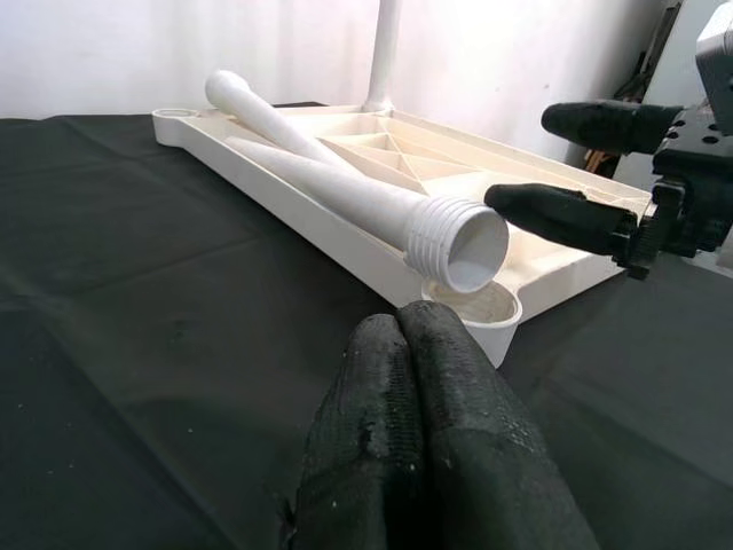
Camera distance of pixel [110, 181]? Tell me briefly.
Pixel [110, 181] appears at a camera distance of 37.2 cm.
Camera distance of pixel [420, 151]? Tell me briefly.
Pixel [420, 151] appears at a camera distance of 51.1 cm.
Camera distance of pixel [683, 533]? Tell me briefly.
Pixel [683, 533] appears at a camera distance of 17.5 cm.
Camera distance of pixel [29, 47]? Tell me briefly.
Pixel [29, 47] appears at a camera distance of 54.6 cm.
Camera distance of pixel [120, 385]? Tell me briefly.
Pixel [120, 385] appears at a camera distance of 19.8 cm.
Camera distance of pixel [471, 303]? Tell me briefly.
Pixel [471, 303] appears at a camera distance of 23.4 cm.
